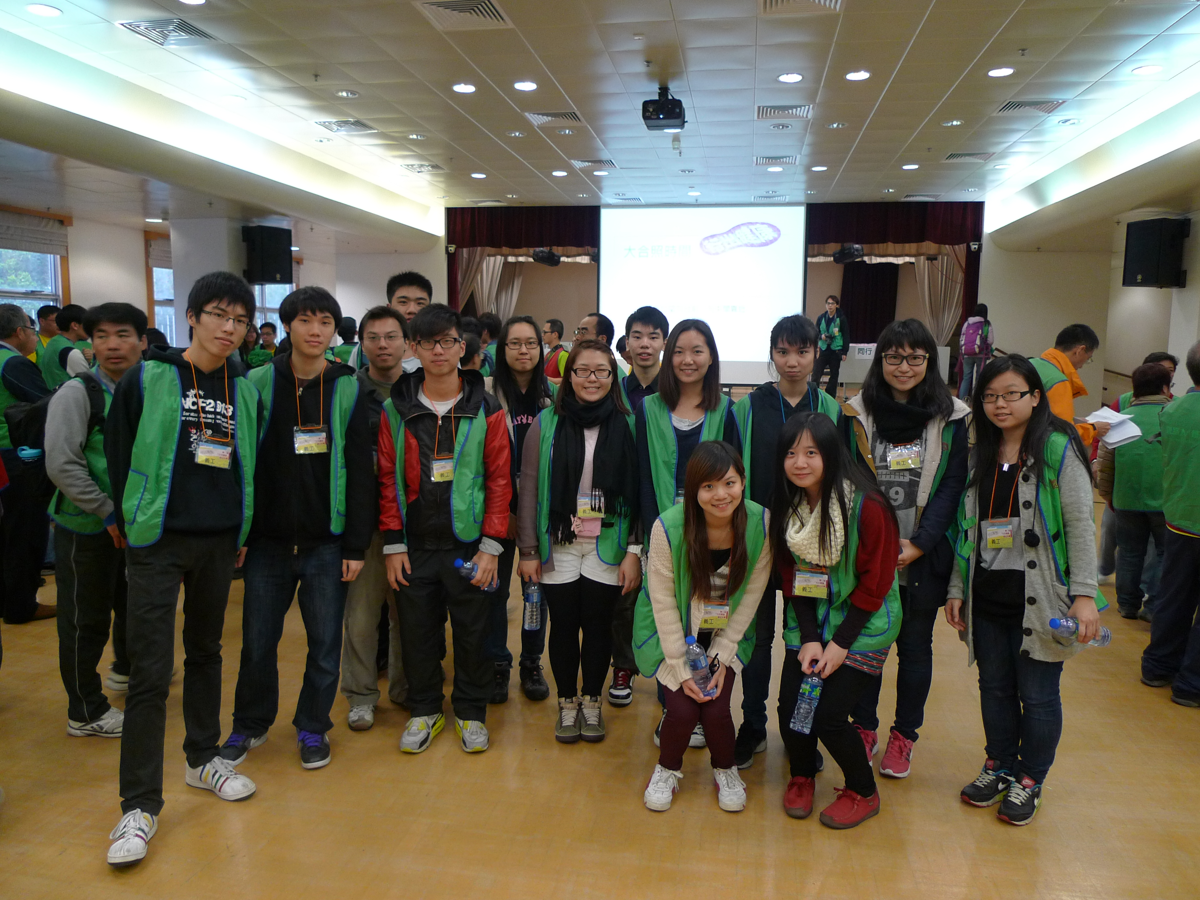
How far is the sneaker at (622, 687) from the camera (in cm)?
371.3
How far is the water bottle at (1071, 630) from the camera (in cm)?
260.0
